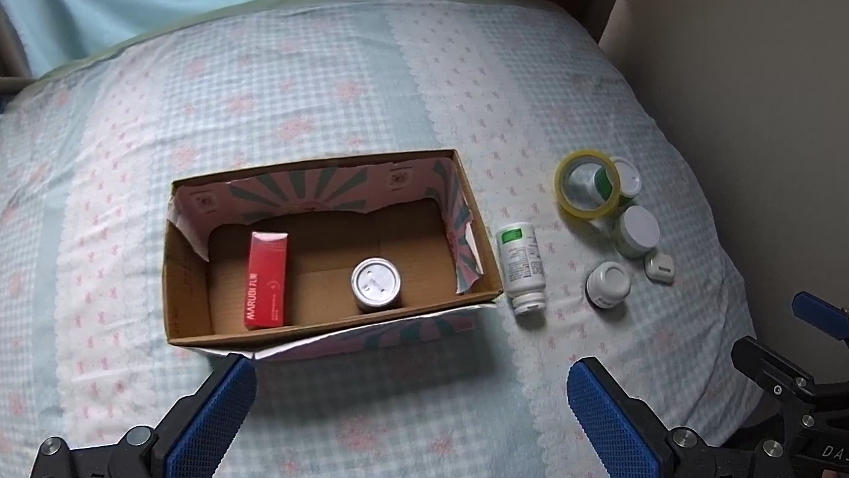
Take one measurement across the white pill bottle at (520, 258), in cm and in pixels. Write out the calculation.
Real size ≈ 10.8 cm
Endpoints: (514, 222), (529, 312)
Size in pixels = √((529 - 514)² + (312 - 222)²) = 91 px
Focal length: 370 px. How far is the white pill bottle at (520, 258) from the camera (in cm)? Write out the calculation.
Depth = focal length · real size / size in pixels = 370 · 10.8 / 91 = 43.9 cm
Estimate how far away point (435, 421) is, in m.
0.369
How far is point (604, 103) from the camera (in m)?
0.608
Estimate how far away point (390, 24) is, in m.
0.606
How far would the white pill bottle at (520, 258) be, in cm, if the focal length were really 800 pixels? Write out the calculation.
Depth = focal length · real size / size in pixels = 800 · 10.8 / 91 = 94.9 cm
